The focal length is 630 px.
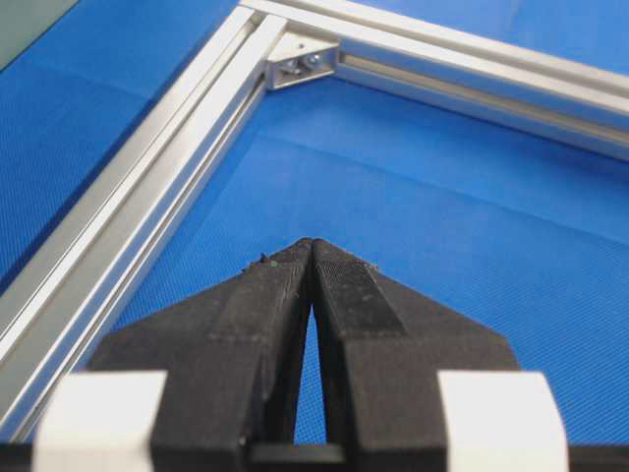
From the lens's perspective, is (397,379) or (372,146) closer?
(397,379)

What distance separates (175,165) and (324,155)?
0.268 feet

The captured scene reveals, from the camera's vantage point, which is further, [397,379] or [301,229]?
[301,229]

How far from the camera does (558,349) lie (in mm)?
249

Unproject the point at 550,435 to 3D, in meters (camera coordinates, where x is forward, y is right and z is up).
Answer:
(0.062, 0.024, -0.020)

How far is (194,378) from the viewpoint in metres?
0.068

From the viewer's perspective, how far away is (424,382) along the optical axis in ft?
0.220

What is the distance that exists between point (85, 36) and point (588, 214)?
28.3 cm

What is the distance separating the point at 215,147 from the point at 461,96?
0.422 feet

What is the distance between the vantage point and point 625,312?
0.859ft

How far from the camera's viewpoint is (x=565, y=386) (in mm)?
239

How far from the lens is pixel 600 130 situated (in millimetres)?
314

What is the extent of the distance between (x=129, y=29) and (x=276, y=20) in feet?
0.317

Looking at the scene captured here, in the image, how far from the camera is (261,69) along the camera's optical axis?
30.7 centimetres

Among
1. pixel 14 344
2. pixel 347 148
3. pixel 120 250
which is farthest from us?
pixel 347 148

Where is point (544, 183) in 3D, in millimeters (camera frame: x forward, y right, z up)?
(306, 118, 24)

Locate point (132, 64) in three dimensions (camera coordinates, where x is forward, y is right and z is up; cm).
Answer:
(33.9, -9.3, 9.1)

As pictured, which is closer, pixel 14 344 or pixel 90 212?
pixel 14 344

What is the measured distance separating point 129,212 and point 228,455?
18.6 centimetres

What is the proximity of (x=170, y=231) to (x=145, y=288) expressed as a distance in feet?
0.087

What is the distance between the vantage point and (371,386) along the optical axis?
0.219 feet

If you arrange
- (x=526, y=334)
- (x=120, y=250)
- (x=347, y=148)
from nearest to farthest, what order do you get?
(x=120, y=250)
(x=526, y=334)
(x=347, y=148)

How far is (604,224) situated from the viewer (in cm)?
29.3
